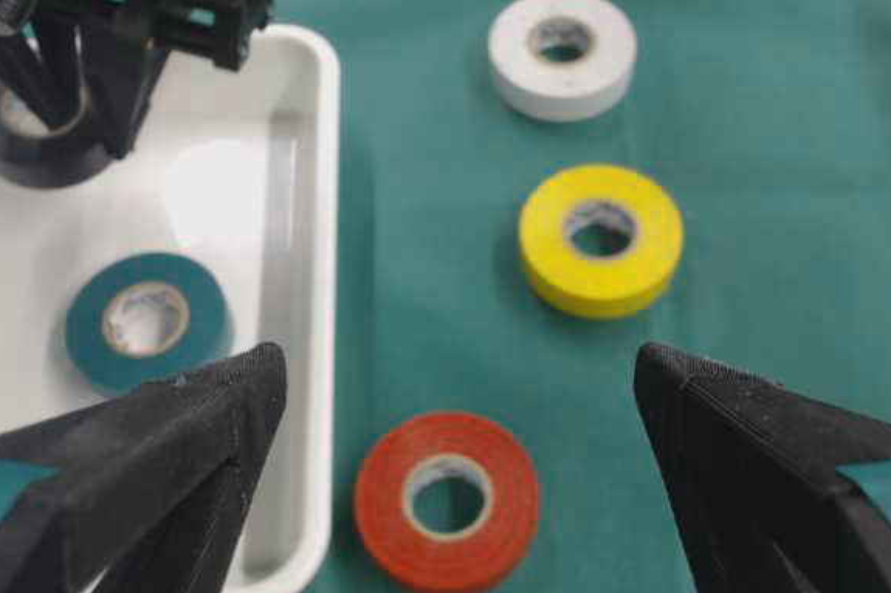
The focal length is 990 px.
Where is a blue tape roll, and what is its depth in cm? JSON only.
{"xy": [169, 281], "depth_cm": 44.8}
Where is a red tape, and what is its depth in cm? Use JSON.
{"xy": [454, 565], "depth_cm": 37.9}
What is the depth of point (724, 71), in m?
0.52
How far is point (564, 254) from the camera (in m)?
0.45
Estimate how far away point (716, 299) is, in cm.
45.7
